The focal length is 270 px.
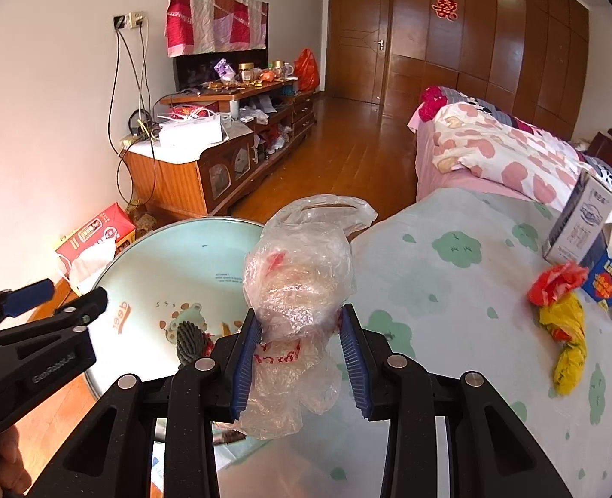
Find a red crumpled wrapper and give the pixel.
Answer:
(556, 279)

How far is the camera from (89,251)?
701 mm

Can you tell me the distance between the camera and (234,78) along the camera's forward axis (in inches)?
44.61

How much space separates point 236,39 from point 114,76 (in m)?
0.770

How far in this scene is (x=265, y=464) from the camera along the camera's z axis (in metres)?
0.109

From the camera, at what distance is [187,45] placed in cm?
85.9

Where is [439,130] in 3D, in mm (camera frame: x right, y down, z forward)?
(573, -502, 947)

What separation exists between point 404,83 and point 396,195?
6.969 ft

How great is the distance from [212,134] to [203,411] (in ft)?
3.242

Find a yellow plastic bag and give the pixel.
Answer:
[567, 344]

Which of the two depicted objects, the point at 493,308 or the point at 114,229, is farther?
the point at 114,229

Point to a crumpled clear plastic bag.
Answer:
(301, 284)

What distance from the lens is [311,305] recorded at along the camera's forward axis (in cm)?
10.9

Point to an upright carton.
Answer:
(580, 223)

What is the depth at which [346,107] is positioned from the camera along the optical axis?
3.027m

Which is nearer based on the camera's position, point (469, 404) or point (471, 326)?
point (469, 404)

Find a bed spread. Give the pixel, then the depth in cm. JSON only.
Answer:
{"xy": [451, 309], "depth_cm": 18.4}

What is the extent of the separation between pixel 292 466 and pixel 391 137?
8.676 feet

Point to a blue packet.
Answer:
[606,281]

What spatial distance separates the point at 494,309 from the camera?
187 mm

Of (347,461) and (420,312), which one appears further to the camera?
(420,312)

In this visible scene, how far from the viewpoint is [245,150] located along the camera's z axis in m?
1.213

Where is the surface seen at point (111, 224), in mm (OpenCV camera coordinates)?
(-728, -92, 801)
